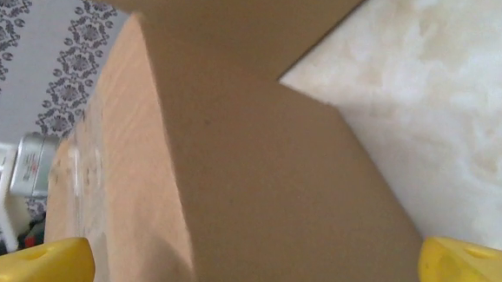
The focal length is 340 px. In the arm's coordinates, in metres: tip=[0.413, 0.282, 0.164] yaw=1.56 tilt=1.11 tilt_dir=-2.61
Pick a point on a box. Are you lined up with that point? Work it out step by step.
Box: at (264, 200)
Where the gripper would land if lowered straight down: (450, 264)
Offset right in the picture ≈ -0.019 m
Offset up in the picture ≈ 0.021 m
Picture right, in the arm's axes = (cos(yaw), sin(yaw)) = (cos(1.56), sin(1.56)) = (0.011, 1.000)
Picture up, in the arm's axes = (-sin(yaw), cos(yaw)) = (-1.000, 0.011)
Move = offset right × picture right + offset up × picture up = -0.019 × (0.011, 1.000) + 0.021 × (-1.000, 0.011) = (-0.021, -0.019) m
Goal = tip + move = (0.413, 0.282) + (-0.021, -0.019) = (0.392, 0.263) m
Distance to move = √((-0.021)² + (-0.019)²) = 0.028 m
Lined up (within 0.02 m)? 0.028 ≥ 0.02, so no
